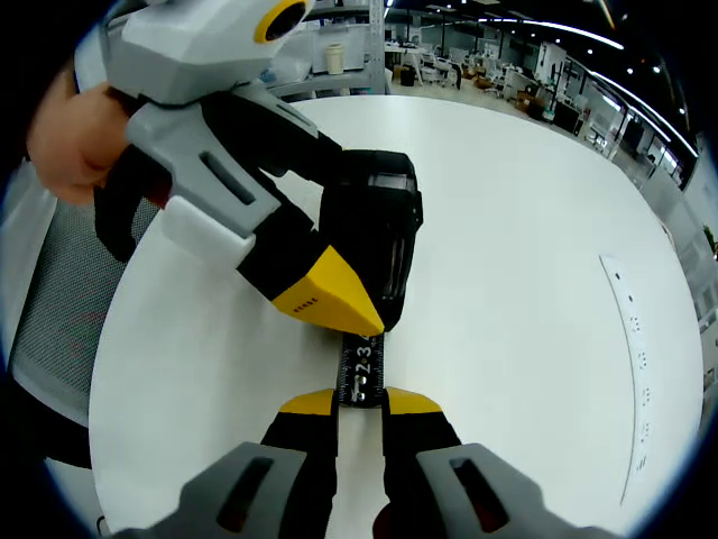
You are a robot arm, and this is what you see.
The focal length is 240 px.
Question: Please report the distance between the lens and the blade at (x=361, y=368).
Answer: 11.6 cm.

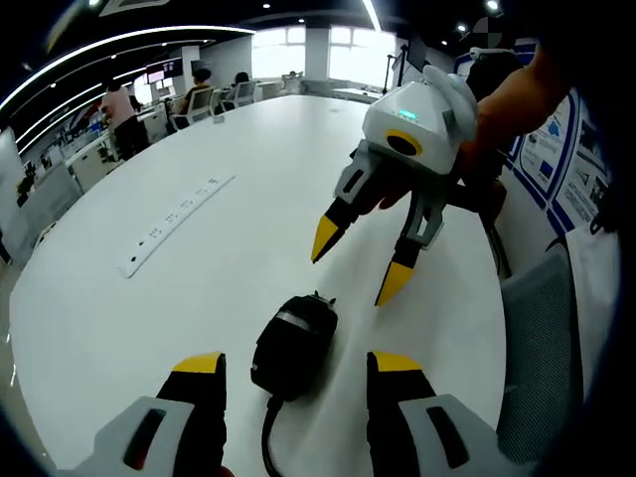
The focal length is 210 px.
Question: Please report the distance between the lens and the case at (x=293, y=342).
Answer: 12.6 cm.

